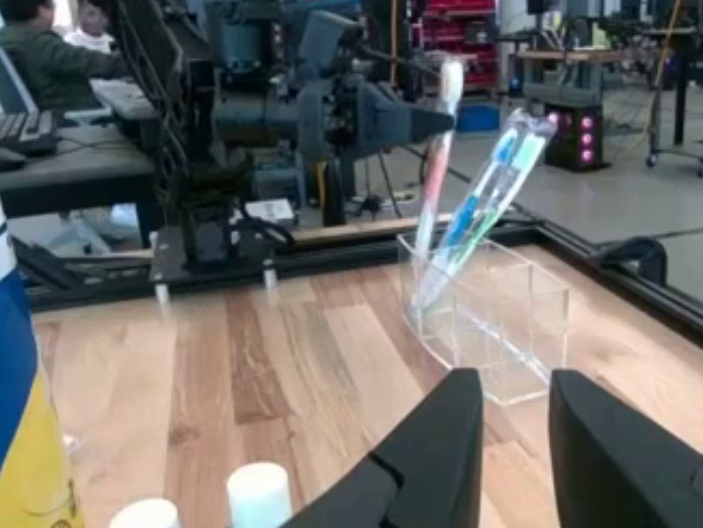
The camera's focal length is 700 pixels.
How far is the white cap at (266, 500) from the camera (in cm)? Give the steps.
Physical size ~ 2.2 cm
Endpoints: (230, 500), (290, 500)
Size in the image = 290 - 230 = 60 px
Depth = focal length * physical size / size in the image = 700 * 2.2 / 60 = 25.7 cm
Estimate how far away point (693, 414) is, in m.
0.47
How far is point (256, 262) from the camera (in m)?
0.74
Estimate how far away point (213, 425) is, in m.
0.48
